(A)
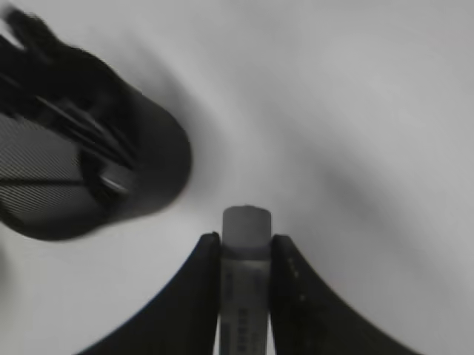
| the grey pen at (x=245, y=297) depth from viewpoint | 11.2 cm. |
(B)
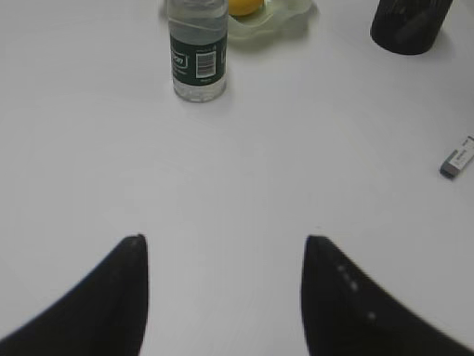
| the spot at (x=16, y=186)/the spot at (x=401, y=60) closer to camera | The spot at (x=16, y=186). |
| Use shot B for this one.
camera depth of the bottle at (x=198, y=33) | 42.3 cm. |
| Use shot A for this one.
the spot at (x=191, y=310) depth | 7.6 cm. |
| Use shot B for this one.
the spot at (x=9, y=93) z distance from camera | 48.6 cm. |
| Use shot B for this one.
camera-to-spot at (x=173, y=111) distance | 48.1 cm. |
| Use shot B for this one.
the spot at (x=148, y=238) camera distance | 38.7 cm. |
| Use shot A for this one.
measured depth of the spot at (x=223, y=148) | 26.2 cm. |
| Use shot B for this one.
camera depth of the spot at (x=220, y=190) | 42.1 cm. |
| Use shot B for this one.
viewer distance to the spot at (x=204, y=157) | 44.5 cm. |
